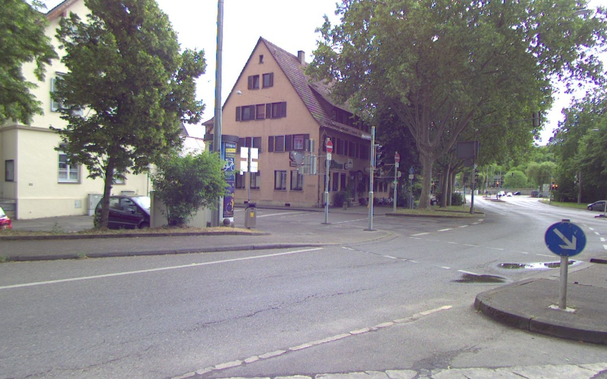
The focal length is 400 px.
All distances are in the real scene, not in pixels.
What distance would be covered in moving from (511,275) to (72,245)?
8933 mm

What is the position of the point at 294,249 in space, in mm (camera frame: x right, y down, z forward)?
(-249, 1431, 9816)

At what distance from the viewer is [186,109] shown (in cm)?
1137

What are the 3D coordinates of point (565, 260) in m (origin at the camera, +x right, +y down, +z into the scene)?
(6.00, 1.58, 9.58)

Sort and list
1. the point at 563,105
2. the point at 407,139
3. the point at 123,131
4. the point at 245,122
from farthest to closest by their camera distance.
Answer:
the point at 563,105, the point at 407,139, the point at 245,122, the point at 123,131

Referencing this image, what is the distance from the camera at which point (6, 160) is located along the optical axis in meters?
20.6

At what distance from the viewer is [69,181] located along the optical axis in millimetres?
21466

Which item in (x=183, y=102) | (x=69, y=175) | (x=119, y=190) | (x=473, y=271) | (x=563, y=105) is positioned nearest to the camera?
(x=473, y=271)

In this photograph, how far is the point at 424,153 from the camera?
29.2 metres

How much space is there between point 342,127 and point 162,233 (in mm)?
27983

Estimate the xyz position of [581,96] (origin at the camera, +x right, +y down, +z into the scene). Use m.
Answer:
(52.60, -16.94, 79.59)

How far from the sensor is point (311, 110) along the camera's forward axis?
33.3 metres

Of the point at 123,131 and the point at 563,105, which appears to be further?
the point at 563,105

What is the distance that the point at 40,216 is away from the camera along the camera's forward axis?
64.5 feet

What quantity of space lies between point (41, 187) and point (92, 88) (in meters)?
13.5

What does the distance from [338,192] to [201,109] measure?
79.4 ft

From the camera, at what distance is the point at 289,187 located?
33.8 meters

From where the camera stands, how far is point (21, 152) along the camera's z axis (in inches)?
768

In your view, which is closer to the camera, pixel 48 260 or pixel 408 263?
pixel 48 260

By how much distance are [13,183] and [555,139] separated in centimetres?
8538

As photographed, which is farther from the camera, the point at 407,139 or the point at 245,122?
the point at 407,139

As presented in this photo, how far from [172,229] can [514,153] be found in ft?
175

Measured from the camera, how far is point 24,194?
64.4ft
